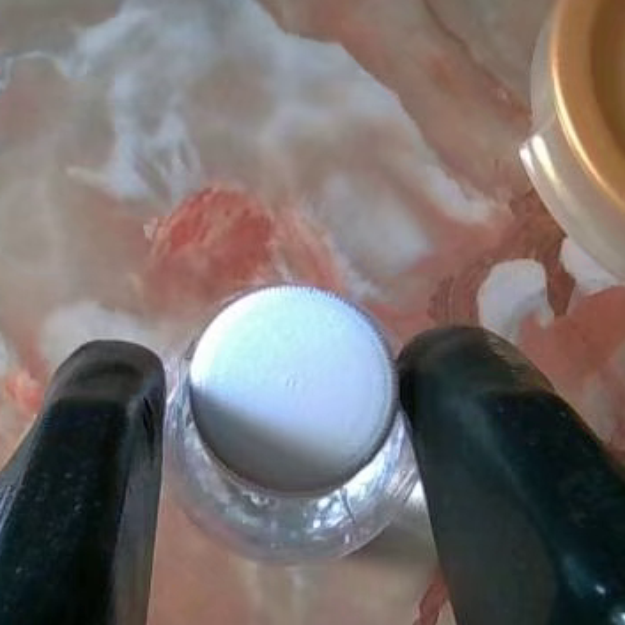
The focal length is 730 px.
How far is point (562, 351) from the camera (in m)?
0.233
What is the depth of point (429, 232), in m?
0.245
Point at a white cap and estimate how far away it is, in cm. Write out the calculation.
Pixel: (293, 381)
Opposite edges: (292, 285), (292, 493)
Span in the image = 493 - 285 = 208 px
Real span ≈ 2.8 cm
Distance from the camera = focal length * real span / span in the image = 730 * 2.8 / 208 = 9.8 cm
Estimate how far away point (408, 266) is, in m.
0.242
